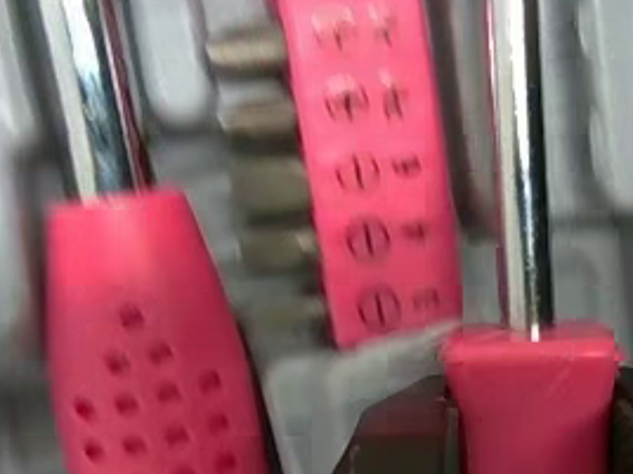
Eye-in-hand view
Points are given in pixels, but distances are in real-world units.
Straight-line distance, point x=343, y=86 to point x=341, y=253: 0.019 m.
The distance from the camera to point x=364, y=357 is 0.107 m.
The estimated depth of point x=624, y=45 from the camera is 0.110 m.
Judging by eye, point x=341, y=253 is 0.107 m from the camera.
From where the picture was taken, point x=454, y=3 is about 0.108 m away.
